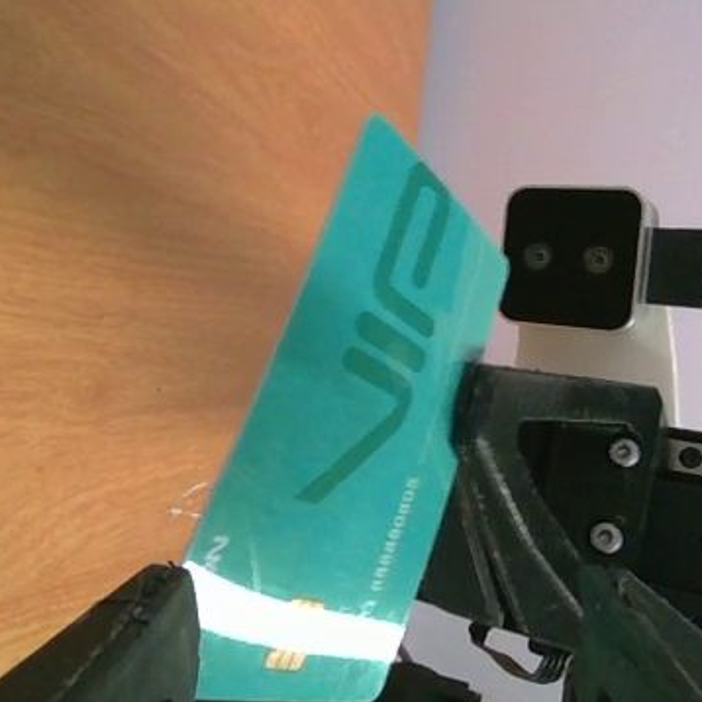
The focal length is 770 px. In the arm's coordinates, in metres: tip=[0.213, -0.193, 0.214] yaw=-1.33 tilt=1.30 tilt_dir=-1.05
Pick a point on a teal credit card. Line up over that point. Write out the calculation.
Teal credit card: pixel (310, 548)
Where the gripper would land: (212, 578)
Error right in the picture ≈ 0.015 m
Error up in the picture ≈ -0.002 m
Picture right, in the arm's axes = (cos(yaw), sin(yaw)) = (cos(-1.33), sin(-1.33)) = (0.238, -0.971)
Picture up, in the arm's axes = (-sin(yaw), cos(yaw)) = (0.971, 0.238)
Move = error right × picture right + error up × picture up = 0.015 × (0.238, -0.971) + (-0.002) × (0.971, 0.238) = (0.002, -0.015) m
Goal = tip + move = (0.213, -0.193) + (0.002, -0.015) = (0.215, -0.208) m
Length of the move = √(0.002² + (-0.015)²) = 0.015 m
Already lined up (within 0.02 m)? 0.015 < 0.02, so yes
